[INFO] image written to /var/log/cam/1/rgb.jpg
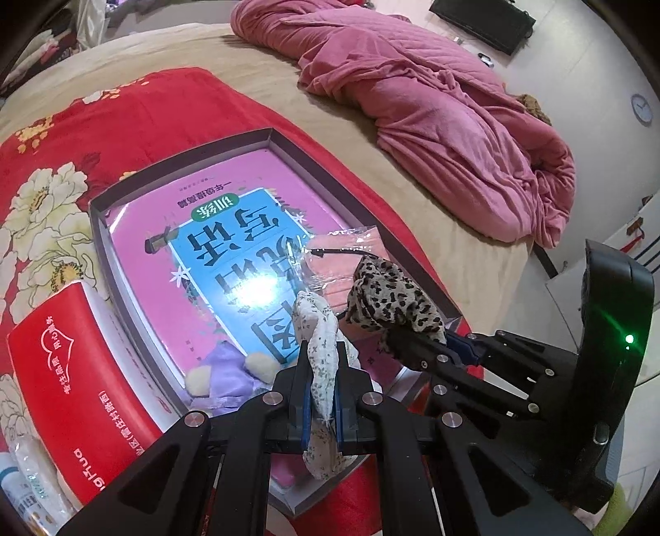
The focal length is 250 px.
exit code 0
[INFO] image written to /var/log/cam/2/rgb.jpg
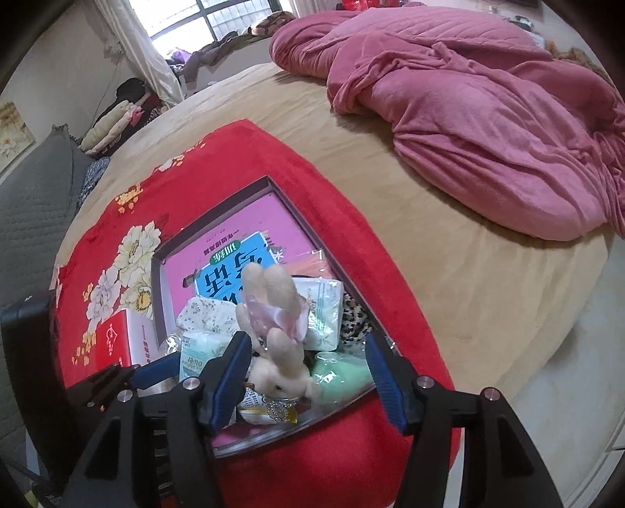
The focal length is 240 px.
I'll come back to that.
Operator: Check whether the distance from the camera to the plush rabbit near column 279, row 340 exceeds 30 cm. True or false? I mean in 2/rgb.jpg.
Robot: false
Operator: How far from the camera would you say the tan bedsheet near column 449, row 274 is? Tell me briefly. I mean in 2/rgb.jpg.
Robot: The depth is 23 cm.
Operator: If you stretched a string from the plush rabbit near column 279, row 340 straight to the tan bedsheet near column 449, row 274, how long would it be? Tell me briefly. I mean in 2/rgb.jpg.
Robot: It comes to 20 cm.
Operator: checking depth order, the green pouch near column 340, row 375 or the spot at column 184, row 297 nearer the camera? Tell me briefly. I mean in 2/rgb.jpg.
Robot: That would be the green pouch near column 340, row 375.
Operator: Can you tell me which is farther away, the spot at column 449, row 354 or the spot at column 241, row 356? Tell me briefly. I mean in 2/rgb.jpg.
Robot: I think the spot at column 449, row 354.
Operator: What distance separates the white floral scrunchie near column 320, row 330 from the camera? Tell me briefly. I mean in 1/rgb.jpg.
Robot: The depth is 11 cm.
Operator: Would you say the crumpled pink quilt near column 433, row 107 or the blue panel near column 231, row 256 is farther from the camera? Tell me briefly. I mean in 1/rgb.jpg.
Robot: Probably the crumpled pink quilt.
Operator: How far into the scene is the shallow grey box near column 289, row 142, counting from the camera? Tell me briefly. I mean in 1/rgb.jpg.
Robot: The shallow grey box near column 289, row 142 sits about 26 cm away.
